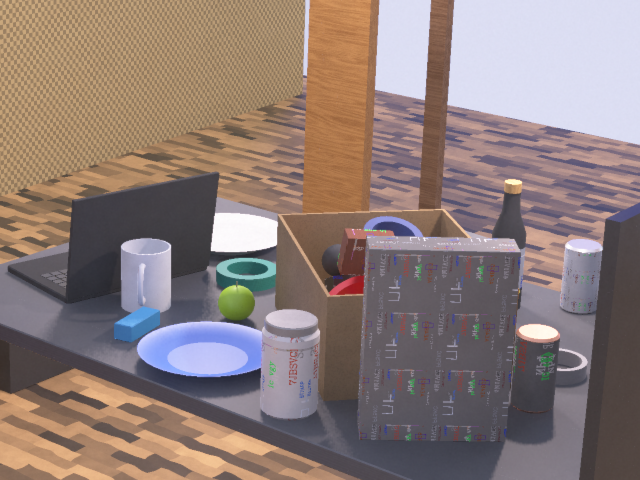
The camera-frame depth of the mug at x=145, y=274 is 2.62 m.
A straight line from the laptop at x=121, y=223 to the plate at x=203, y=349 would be 0.32 m long.
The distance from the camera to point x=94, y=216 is 2.63 m.
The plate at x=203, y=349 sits 2.49 m from the camera.
